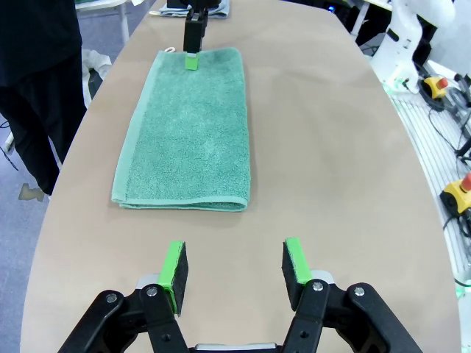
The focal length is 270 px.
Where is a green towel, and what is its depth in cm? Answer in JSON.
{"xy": [184, 158], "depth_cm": 35.8}
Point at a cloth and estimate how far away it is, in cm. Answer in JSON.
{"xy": [221, 11], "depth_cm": 61.1}
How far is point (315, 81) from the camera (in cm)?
49.8
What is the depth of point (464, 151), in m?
0.570
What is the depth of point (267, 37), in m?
0.579
